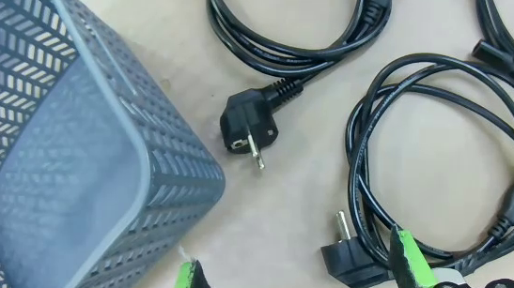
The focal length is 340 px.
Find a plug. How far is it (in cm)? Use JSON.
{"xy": [348, 261], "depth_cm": 20.5}
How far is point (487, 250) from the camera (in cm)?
21.1
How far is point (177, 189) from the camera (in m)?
0.161
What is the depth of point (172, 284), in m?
0.245
